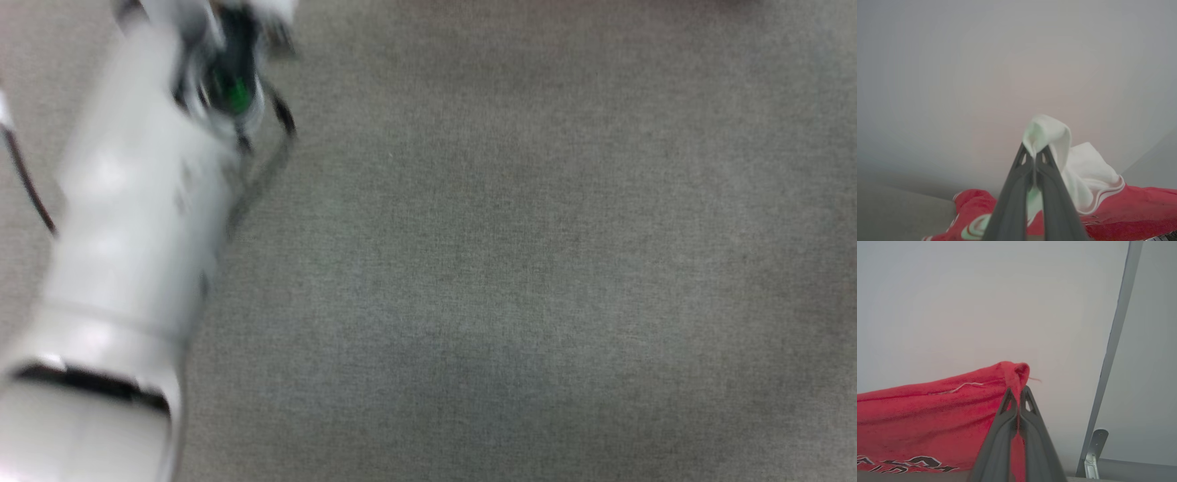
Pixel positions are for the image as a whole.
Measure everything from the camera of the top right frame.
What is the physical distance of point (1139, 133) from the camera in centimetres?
46.8

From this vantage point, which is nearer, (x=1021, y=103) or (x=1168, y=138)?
(x=1021, y=103)

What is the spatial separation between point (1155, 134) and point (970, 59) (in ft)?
1.935

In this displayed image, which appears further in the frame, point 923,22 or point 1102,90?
point 1102,90

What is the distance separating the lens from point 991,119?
40.8 centimetres

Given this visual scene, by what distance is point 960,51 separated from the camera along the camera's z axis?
1.080 ft

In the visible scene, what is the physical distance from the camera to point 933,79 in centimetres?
35.3

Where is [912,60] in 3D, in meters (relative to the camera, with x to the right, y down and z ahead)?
(-0.198, -0.114, 0.333)

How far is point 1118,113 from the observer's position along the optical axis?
16.67 inches

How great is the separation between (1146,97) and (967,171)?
0.548 meters

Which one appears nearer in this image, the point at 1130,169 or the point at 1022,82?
the point at 1022,82

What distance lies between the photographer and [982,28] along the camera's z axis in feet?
1.019

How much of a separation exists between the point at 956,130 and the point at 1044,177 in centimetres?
37.8

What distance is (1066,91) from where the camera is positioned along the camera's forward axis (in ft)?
1.254

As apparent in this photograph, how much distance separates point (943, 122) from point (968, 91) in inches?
4.04

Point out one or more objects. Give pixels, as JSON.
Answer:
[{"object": "garment", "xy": [1139, 207]}]

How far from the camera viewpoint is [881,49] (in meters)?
0.319

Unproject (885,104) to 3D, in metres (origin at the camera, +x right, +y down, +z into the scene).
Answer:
(-0.278, -0.034, 0.371)
